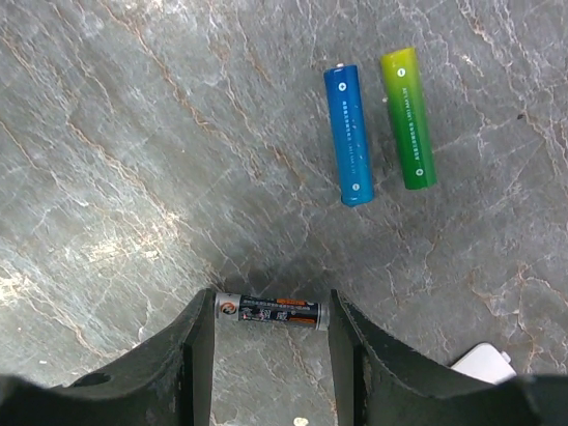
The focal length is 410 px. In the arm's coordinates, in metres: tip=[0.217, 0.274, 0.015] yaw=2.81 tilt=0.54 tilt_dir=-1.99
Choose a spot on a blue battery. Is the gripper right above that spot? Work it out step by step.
Blue battery: pixel (341, 80)
Spot straight below the gripper: (272, 298)
Gap right in the image ~ 0.020 m
Gap up in the image ~ 0.074 m
Image right, in the arm's axes = (cos(yaw), sin(yaw)) = (cos(2.81), sin(2.81)) = (-0.946, 0.326)
Image up, in the arm's axes = (-sin(yaw), cos(yaw)) = (-0.326, -0.946)
Move = gap right * image right + gap up * image up = 0.020 * (-0.946, 0.326) + 0.074 * (-0.326, -0.946) = (-0.043, -0.063) m
Goal = tip + move = (0.217, 0.274) + (-0.043, -0.063) = (0.174, 0.211) m
Distance to move = sqrt((-0.043)**2 + (-0.063)**2) = 0.076 m
Lined up (within 0.02 m)? 0.076 >= 0.02, so no
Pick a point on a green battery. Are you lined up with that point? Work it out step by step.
Green battery: pixel (399, 64)
Spot straight below the gripper: (272, 298)
Gap right in the image ~ 0.037 m
Gap up in the image ~ 0.078 m
Image right, in the arm's axes = (cos(yaw), sin(yaw)) = (cos(2.81), sin(2.81)) = (-0.946, 0.326)
Image up, in the arm's axes = (-sin(yaw), cos(yaw)) = (-0.326, -0.946)
Move = gap right * image right + gap up * image up = 0.037 * (-0.946, 0.326) + 0.078 * (-0.326, -0.946) = (-0.060, -0.062) m
Goal = tip + move = (0.217, 0.274) + (-0.060, -0.062) = (0.157, 0.212) m
Distance to move = sqrt((-0.060)**2 + (-0.062)**2) = 0.086 m
Lined up (within 0.02 m)? 0.086 >= 0.02, so no
